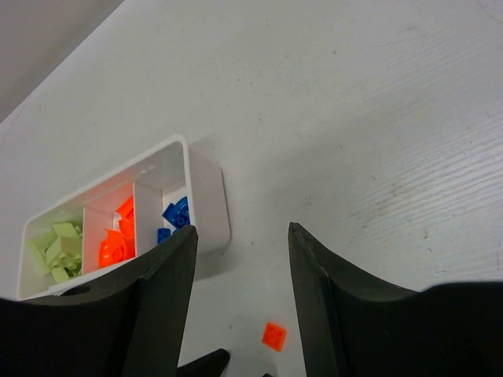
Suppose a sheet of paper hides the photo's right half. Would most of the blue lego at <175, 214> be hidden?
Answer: no
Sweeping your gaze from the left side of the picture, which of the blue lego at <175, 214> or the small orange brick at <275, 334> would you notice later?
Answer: the small orange brick
